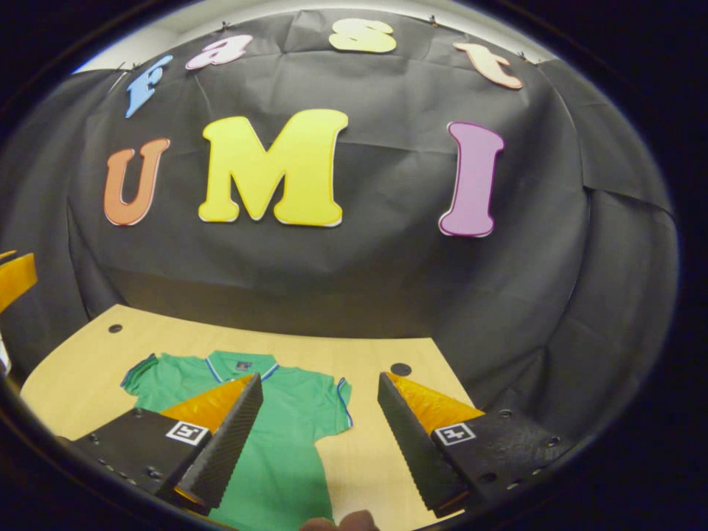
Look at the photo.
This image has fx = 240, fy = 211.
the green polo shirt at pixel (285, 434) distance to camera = 300 mm
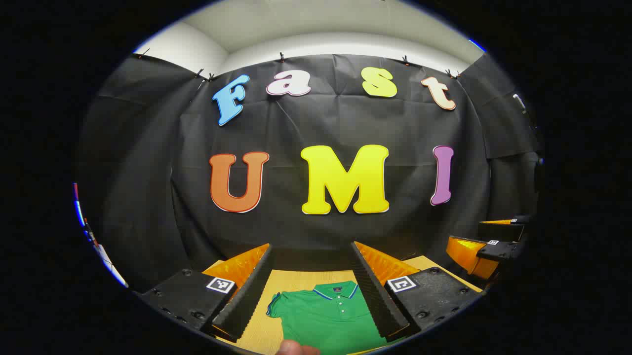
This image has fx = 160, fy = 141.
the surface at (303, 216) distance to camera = 601 mm
